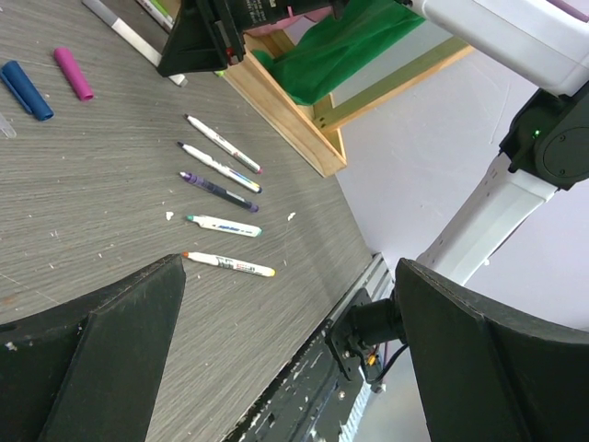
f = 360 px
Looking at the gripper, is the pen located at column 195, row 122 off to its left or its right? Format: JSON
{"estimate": "left"}

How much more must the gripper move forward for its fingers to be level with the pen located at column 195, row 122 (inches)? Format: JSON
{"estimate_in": 10.6}

